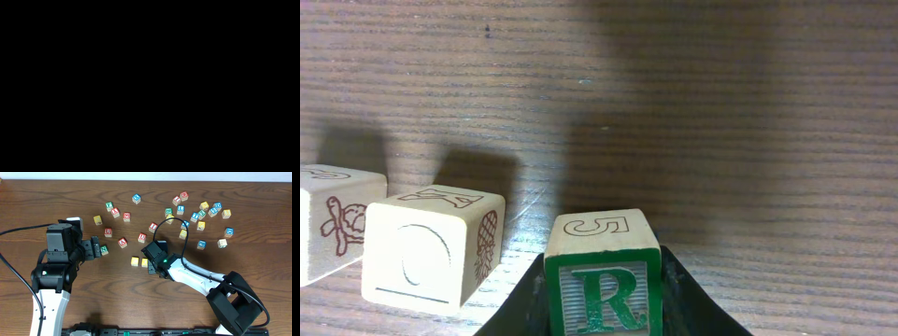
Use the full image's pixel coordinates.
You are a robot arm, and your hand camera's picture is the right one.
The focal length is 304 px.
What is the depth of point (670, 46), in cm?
10.2
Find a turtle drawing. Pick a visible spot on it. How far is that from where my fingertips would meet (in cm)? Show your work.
Where the fingertips would meet: at (595, 278), depth ≈ 9.5 cm
Turtle drawing: at (352, 224), depth ≈ 10.0 cm
Ahead = object depth - fingertip depth = 10.0 - 9.5 = 0.5 cm
Right of the fingertips ≈ -8.1 cm
Down from the fingertips ≈ -1.5 cm
Straight-line distance = √(ahead² + right² + down²) = √(0.5² + (-8.1)² + (-1.5)²) = 8.3 cm
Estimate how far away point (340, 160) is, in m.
0.115
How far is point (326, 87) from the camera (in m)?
0.112
